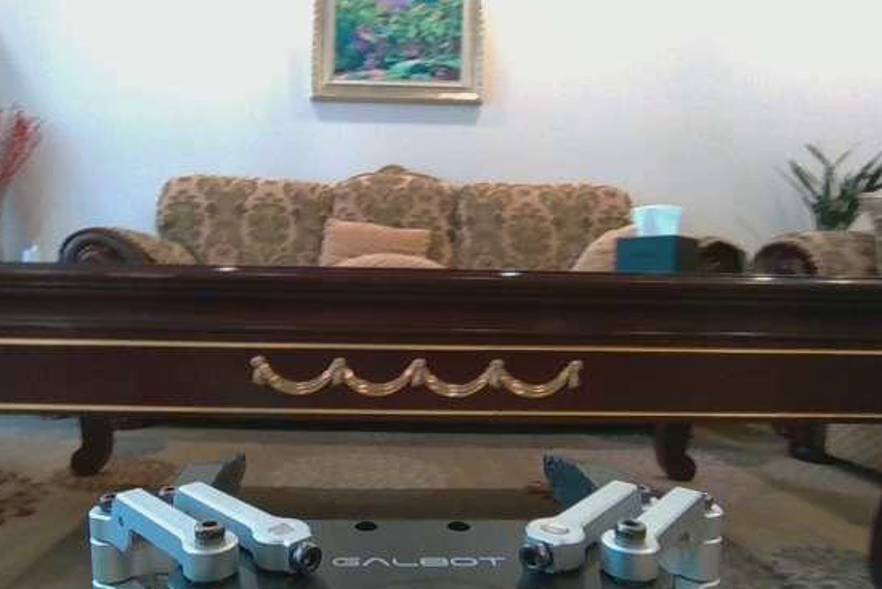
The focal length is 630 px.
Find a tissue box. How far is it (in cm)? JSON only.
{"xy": [659, 254], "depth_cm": 120.8}
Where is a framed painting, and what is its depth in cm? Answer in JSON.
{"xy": [396, 21], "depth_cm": 294.5}
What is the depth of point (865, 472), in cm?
170.4
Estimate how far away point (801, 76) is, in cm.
297.5
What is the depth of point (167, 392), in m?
0.874
